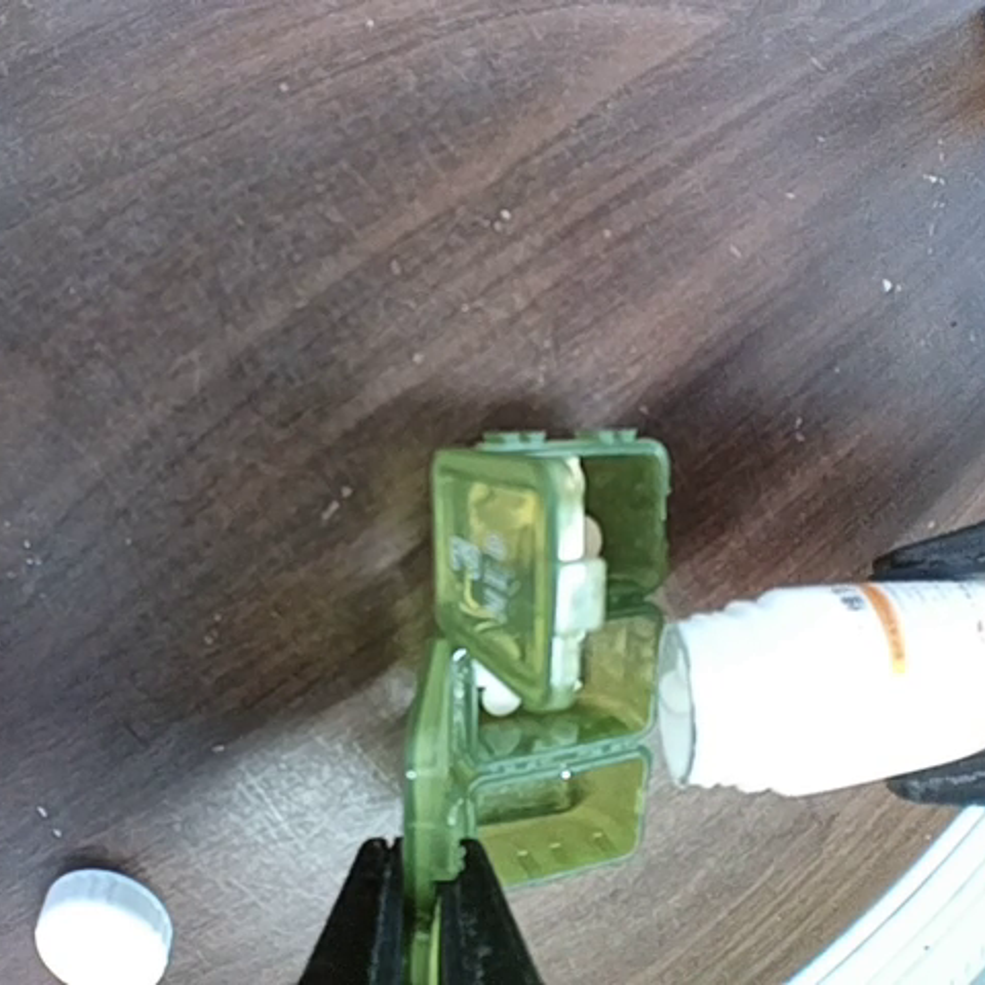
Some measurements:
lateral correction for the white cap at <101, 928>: Left
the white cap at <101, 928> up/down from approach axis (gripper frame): Down by 40 mm
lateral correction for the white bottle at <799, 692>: Right
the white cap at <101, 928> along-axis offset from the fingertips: 6 mm
